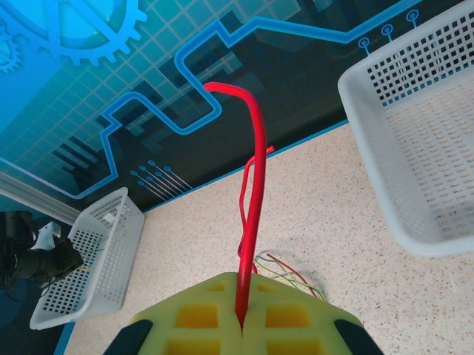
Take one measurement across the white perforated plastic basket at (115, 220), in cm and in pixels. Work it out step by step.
Real size ≈ 31.3 cm
Edge pixels: (72, 320), (128, 197)
Size in the image = √((128 - 72)² + (320 - 197)²) = 135 px
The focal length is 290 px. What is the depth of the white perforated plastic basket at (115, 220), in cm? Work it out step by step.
Depth = focal length × real size / size in the image = 290 × 31.3 / 135 = 67.2 cm
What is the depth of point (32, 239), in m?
0.560
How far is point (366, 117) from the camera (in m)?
0.451
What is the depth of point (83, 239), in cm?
88.6
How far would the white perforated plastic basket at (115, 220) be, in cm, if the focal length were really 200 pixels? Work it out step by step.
Depth = focal length × real size / size in the image = 200 × 31.3 / 135 = 46.4 cm
